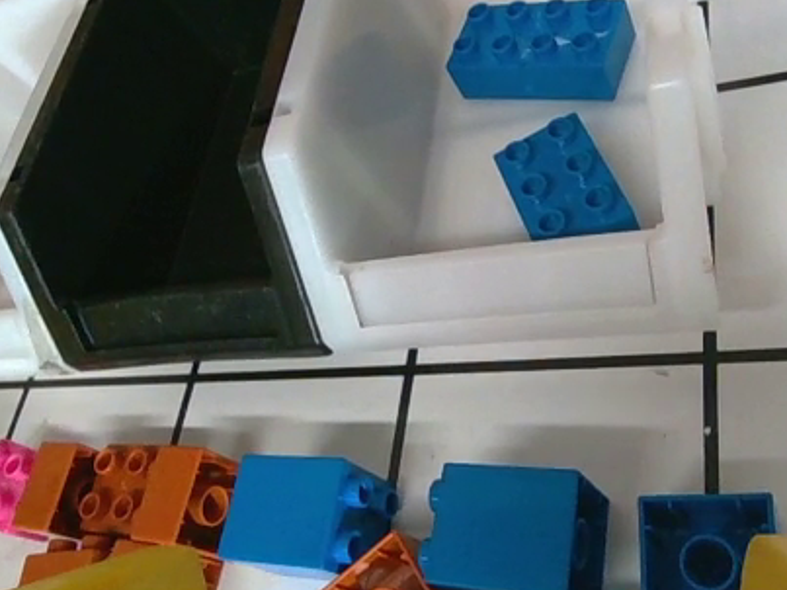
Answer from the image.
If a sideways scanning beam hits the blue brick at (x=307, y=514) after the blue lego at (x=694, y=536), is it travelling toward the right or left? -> left
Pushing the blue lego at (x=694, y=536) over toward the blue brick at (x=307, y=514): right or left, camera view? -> left
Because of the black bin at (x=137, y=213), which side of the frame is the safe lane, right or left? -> right
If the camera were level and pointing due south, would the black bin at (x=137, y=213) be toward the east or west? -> east
